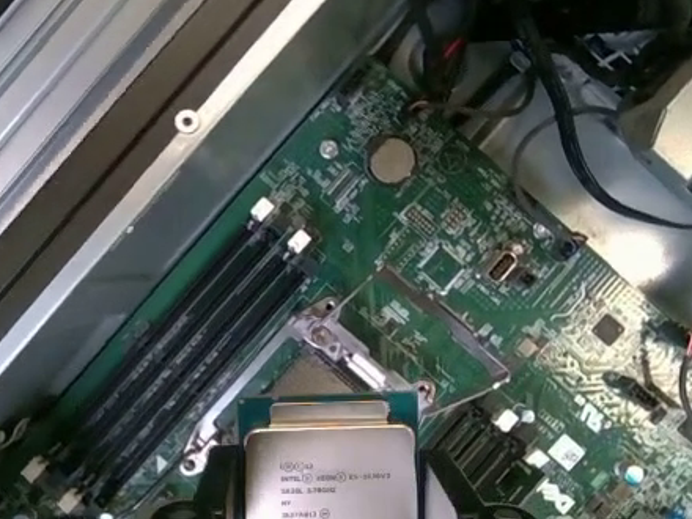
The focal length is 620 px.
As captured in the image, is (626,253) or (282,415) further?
(626,253)

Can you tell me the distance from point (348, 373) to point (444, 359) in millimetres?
44

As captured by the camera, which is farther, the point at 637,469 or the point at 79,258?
the point at 637,469

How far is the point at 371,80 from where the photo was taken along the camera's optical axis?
0.280 metres

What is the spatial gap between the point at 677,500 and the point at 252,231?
225 millimetres

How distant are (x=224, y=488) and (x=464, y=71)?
242mm

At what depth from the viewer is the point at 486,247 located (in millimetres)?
282

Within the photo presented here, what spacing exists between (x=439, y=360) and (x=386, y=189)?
80 millimetres

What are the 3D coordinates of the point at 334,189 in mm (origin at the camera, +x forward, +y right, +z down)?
(278, -6, -31)

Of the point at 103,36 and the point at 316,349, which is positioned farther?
the point at 103,36

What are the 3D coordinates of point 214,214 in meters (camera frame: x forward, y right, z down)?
(0.269, -0.058, -0.020)

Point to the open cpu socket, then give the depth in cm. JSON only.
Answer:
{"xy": [323, 348], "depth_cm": 27.0}

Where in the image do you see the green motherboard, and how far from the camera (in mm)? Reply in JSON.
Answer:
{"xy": [537, 315], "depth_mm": 284}

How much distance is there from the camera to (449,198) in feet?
0.926

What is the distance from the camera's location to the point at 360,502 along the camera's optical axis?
134mm

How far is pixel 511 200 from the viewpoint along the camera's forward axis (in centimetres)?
28.4

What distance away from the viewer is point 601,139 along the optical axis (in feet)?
0.991

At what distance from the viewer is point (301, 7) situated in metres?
0.125

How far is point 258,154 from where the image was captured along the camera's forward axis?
0.263 meters
